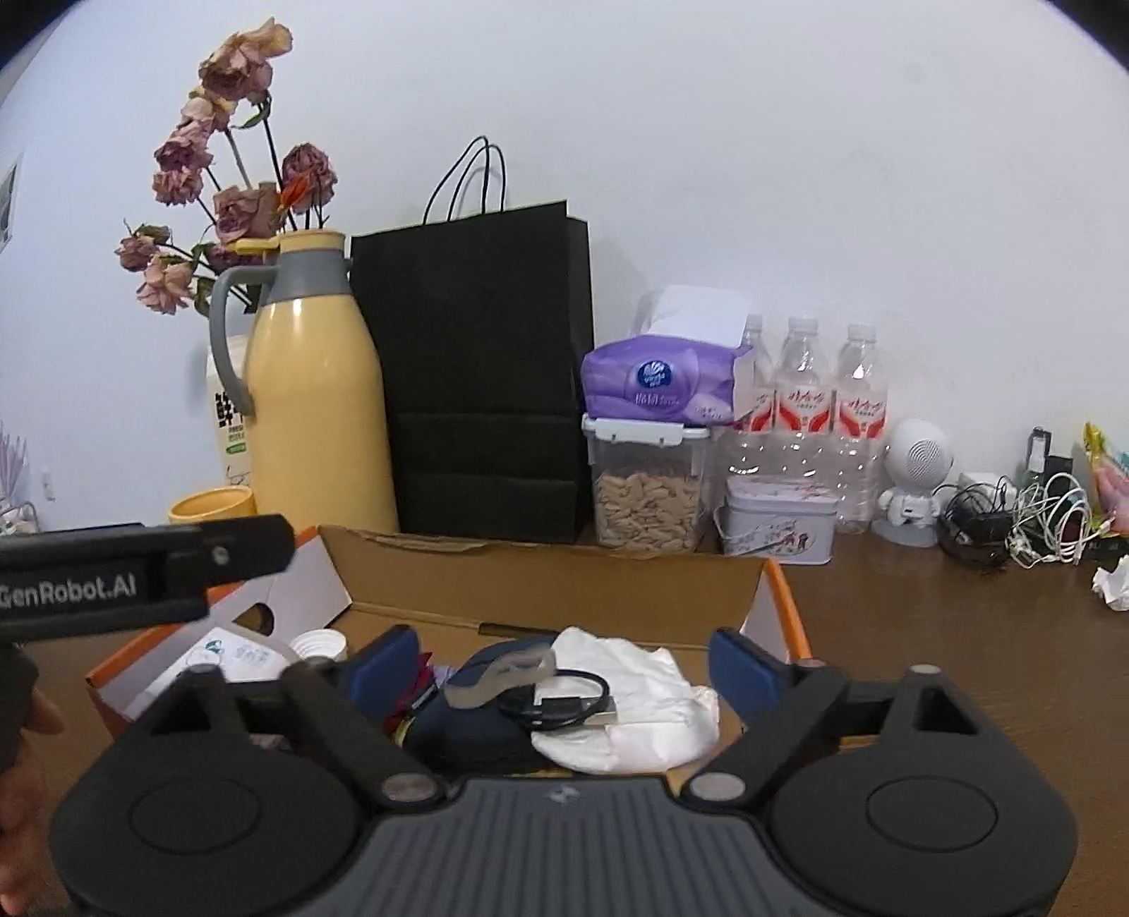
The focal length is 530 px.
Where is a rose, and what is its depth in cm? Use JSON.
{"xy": [162, 291], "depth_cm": 40.5}
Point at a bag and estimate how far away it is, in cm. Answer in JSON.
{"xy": [476, 310], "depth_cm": 46.9}
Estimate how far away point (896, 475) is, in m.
0.482
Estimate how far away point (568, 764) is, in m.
0.154
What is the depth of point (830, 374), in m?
0.488
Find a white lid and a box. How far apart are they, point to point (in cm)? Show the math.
White lid: pixel (605, 428), depth ≈ 44.7 cm
Box: pixel (648, 466), depth ≈ 45.5 cm
Gap in the image plane ≈ 5.0 cm
Depth gap = 45.5 − 44.7 = 0.8 cm
Total distance = √(gap in the image plane² + depth gap²) = √(5.0² + 0.8²) = 5.1 cm
